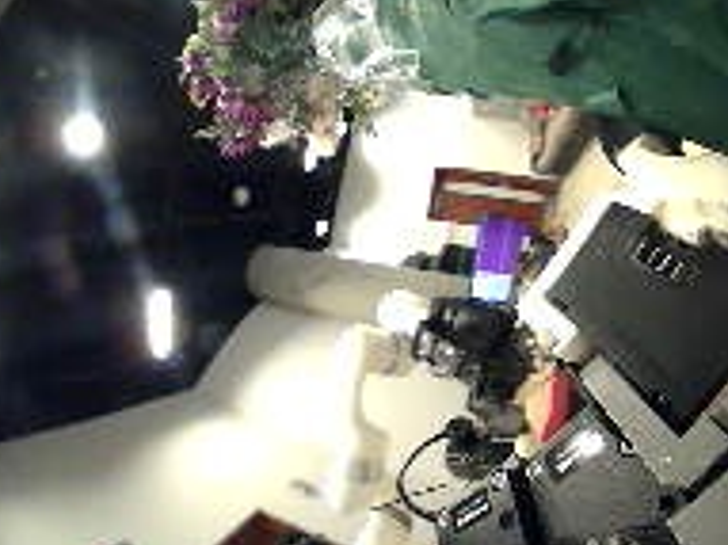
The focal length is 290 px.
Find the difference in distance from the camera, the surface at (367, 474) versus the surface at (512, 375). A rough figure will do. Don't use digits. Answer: Six inches.
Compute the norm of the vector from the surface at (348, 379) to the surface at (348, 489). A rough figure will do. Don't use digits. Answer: Nine inches.
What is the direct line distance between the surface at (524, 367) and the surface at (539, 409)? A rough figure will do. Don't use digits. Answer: Two inches.
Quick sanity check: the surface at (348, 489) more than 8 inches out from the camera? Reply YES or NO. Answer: YES.
